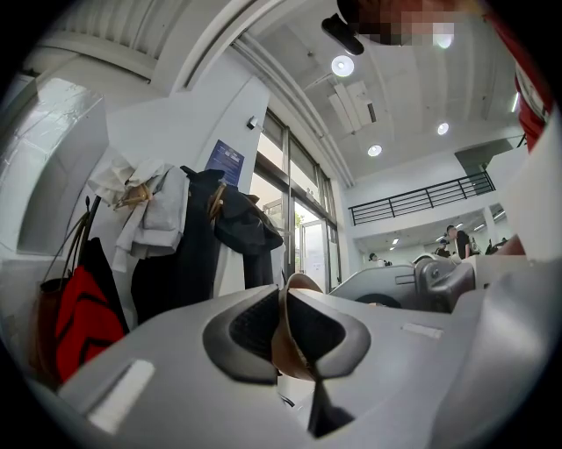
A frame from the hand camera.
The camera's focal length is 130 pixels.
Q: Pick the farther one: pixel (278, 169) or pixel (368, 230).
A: pixel (368, 230)
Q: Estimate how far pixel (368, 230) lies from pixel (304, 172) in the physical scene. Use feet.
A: 11.4
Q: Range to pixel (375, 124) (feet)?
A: 10.5
